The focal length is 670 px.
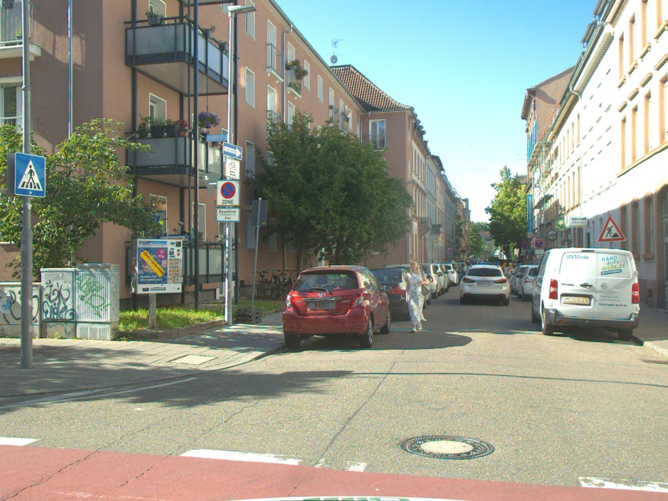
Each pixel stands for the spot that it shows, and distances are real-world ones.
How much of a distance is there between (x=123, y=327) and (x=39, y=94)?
738cm

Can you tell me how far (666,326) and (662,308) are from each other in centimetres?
701

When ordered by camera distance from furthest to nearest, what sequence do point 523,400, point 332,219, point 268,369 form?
point 332,219, point 268,369, point 523,400

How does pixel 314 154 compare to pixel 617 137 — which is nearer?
pixel 314 154

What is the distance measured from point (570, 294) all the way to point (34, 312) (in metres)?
10.9

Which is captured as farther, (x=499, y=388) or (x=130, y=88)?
(x=130, y=88)

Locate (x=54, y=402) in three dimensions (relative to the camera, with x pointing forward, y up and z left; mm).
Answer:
(7833, -1693, 3277)

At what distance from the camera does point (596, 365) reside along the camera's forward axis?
10.5 meters

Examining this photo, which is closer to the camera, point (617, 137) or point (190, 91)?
point (190, 91)

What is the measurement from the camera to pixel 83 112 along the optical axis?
17.0m

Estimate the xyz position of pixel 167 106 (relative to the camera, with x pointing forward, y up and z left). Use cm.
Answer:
(2032, 416, 504)

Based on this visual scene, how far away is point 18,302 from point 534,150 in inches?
2045

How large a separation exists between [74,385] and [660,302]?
65.5 feet

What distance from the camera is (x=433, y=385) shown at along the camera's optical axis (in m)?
8.56

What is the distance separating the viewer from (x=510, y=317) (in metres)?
19.3

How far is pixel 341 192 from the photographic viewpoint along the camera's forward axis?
26.0 metres

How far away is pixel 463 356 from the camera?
11096 mm

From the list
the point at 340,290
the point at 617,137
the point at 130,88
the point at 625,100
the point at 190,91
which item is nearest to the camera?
the point at 340,290

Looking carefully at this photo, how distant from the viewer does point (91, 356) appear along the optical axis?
11.1 m

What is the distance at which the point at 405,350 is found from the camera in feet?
39.5

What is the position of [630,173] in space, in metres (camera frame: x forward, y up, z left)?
(27.07, 2.93, -11.80)

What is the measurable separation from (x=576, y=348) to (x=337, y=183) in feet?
43.9

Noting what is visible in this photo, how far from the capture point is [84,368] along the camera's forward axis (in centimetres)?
1011
